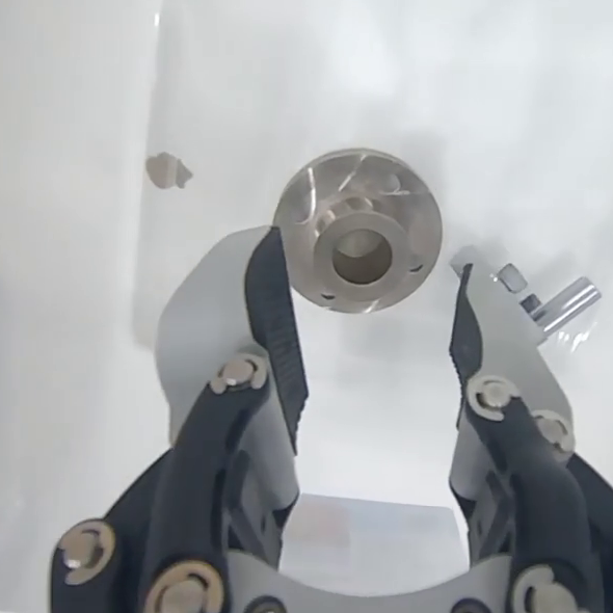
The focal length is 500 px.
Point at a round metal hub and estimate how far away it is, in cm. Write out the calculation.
Position in the image: (358, 221)
Edges: (339, 152), (381, 308)
Span in the image = sqrt((381 - 339)**2 + (308 - 152)**2) = 162 px
Physical span ~ 5.1 cm
Depth = focal length * physical span / span in the image = 500 * 5.1 / 162 = 15.7 cm
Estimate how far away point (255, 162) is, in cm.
15.9
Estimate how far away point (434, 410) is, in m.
0.21
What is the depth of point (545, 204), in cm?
17.2
